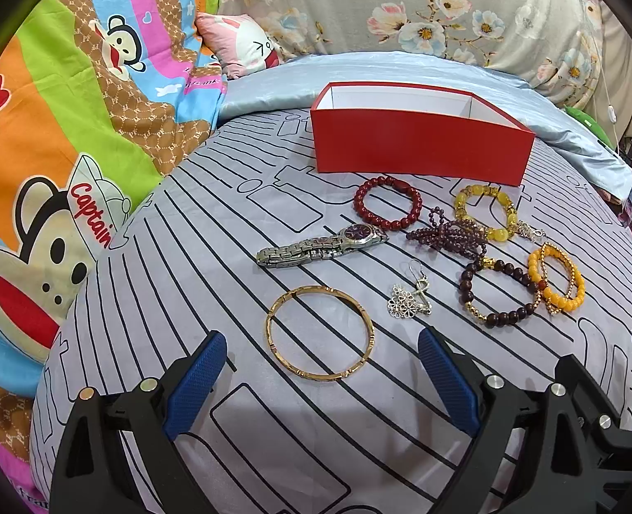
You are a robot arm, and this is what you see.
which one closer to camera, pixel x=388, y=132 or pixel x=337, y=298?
Pixel x=337, y=298, by the look of it.
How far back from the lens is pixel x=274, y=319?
Around 14.3 centimetres.
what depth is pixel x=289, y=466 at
Approximately 8.6 centimetres.
